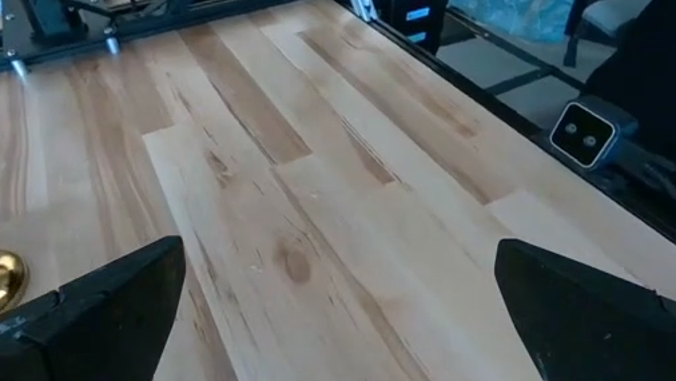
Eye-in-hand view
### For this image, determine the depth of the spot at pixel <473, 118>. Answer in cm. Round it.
About 44 cm

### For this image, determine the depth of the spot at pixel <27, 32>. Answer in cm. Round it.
About 50 cm

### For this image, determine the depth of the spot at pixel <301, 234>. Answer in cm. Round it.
About 33 cm

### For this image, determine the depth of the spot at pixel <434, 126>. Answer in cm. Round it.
About 43 cm

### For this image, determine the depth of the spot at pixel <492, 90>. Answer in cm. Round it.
About 206 cm

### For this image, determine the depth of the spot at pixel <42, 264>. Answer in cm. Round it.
About 30 cm

